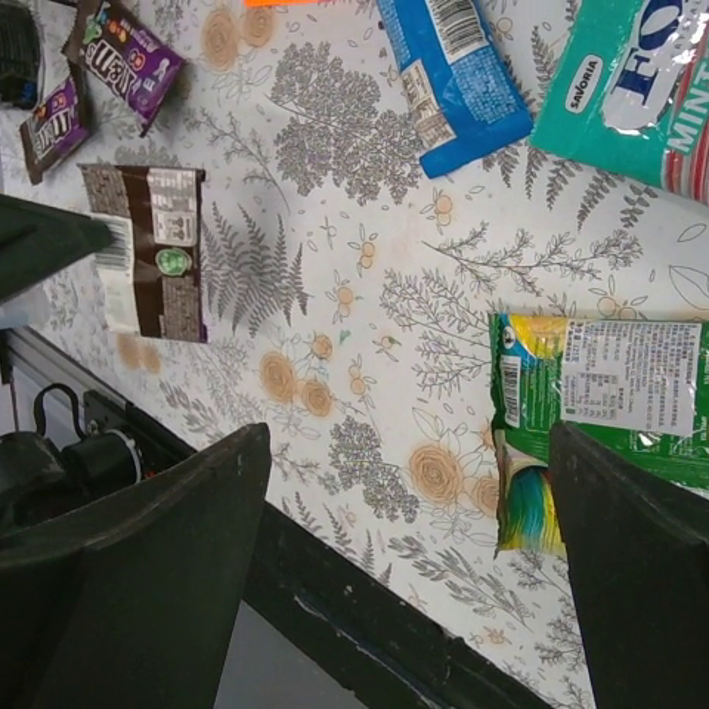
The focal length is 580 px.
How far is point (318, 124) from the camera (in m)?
0.36
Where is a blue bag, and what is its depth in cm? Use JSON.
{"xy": [468, 111], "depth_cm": 28.3}
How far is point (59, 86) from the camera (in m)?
0.51
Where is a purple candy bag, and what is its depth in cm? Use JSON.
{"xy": [108, 43], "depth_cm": 44.4}
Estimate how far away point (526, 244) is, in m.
0.30
